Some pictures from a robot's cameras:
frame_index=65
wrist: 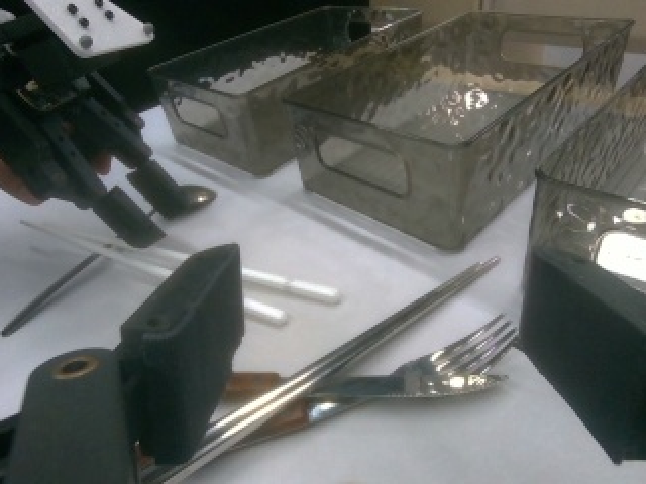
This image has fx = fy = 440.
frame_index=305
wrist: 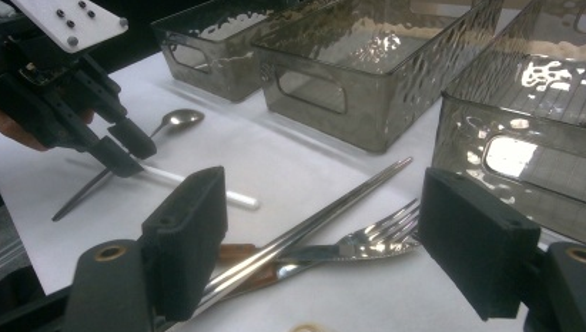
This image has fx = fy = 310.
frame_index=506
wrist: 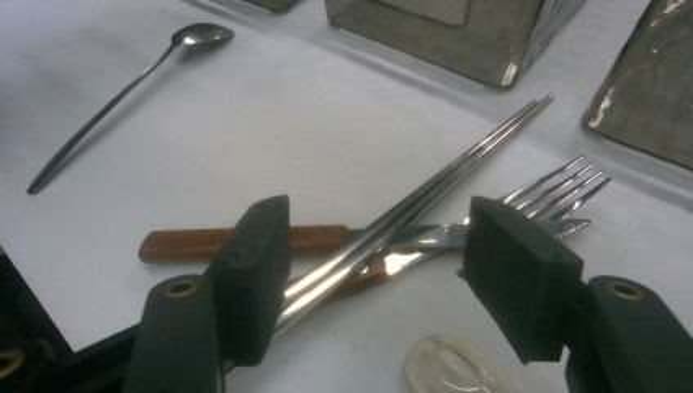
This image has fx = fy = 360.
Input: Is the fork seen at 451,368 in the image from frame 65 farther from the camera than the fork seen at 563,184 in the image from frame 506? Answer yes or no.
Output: Yes.
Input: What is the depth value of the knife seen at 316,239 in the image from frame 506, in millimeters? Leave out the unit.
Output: 163
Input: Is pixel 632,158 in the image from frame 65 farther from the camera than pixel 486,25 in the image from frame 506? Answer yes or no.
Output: Yes.
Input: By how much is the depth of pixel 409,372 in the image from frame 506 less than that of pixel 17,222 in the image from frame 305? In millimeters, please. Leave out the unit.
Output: 137
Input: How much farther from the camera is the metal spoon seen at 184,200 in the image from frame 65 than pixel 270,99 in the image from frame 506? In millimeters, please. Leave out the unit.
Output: 82
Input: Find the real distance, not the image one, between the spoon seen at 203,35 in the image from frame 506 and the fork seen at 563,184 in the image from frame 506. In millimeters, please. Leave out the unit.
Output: 264
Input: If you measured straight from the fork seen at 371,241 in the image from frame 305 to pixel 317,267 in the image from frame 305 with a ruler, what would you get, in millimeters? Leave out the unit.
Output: 40
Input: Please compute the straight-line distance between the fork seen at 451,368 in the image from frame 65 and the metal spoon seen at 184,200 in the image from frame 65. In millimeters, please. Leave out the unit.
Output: 212
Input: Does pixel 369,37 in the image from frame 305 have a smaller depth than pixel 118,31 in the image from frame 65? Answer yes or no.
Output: No.
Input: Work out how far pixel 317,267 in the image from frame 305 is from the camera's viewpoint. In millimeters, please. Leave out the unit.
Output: 201
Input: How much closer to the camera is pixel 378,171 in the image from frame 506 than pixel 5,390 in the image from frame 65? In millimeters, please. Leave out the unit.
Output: 56
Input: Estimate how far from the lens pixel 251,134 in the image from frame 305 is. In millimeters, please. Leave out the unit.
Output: 323
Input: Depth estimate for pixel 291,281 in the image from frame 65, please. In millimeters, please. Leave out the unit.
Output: 278
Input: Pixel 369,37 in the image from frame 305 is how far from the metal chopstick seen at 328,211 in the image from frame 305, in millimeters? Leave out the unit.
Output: 323
